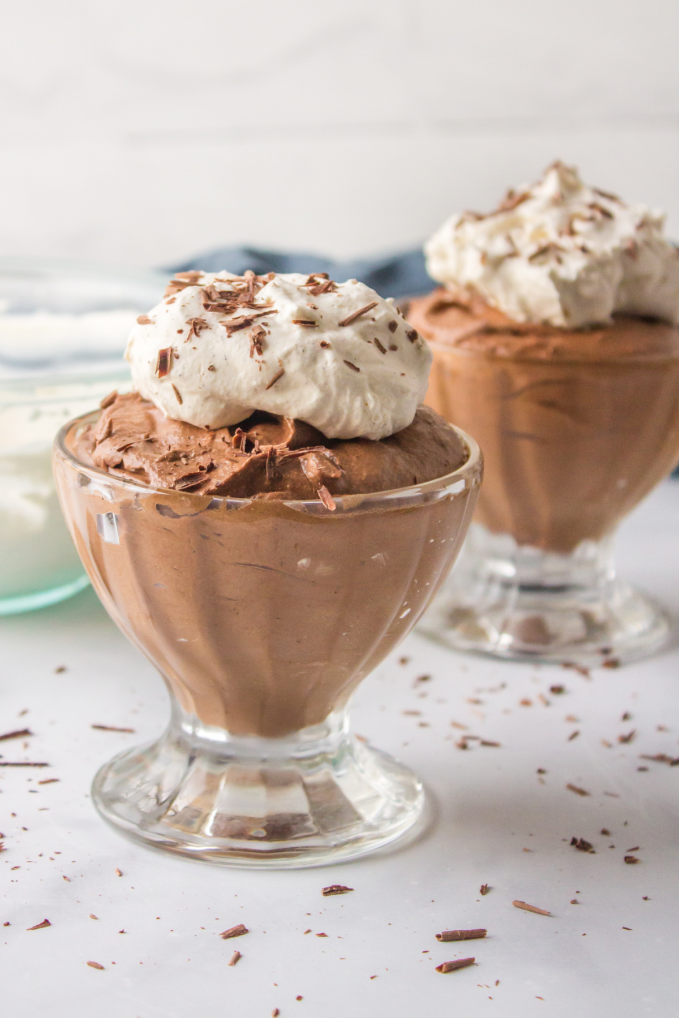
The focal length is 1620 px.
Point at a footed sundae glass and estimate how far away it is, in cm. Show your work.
Location: (262, 655)
Edges: (258, 499), (265, 865)
Size in the image = sqrt((265 - 258)^2 + (865 - 499)^2) = 366 px
Physical size ≈ 7.8 cm
Distance = focal length * physical size / size in the image = 1620 * 7.8 / 366 = 34.5 cm
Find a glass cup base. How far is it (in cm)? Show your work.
Location: (260, 797)
Edges: (91, 788), (421, 800)
Size in the image = sqrt((421 - 91)^2 + (800 - 788)^2) = 330 px
Physical size ≈ 7.4 cm
Distance = focal length * physical size / size in the image = 1620 * 7.4 / 330 = 36.3 cm
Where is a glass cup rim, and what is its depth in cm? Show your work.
Location: (301, 504)
Edges: (54, 449), (478, 477)
Size in the image = sqrt((478 - 54)^2 + (477 - 449)^2) = 425 px
Physical size ≈ 8.9 cm
Distance = focal length * physical size / size in the image = 1620 * 8.9 / 425 = 33.9 cm
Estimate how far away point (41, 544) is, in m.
0.458
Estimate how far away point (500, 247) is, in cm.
46.3
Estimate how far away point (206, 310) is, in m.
0.345
